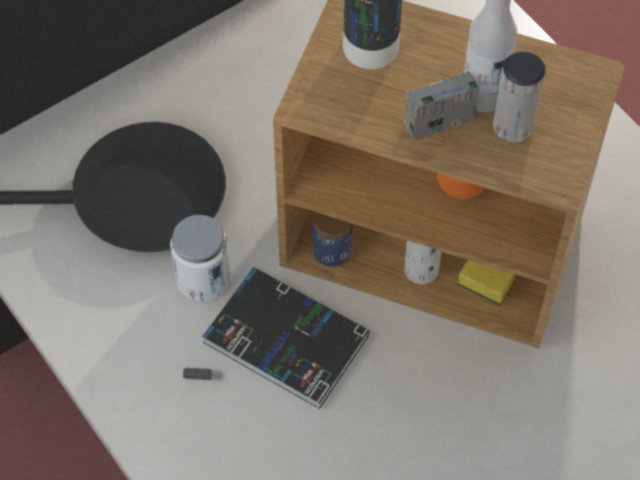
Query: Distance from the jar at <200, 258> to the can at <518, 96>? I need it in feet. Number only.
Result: 1.9
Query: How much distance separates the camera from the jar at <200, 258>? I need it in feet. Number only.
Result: 7.3
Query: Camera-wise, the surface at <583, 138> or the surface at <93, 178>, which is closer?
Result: surface at <583, 138>
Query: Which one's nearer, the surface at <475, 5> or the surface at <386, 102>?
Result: surface at <386, 102>
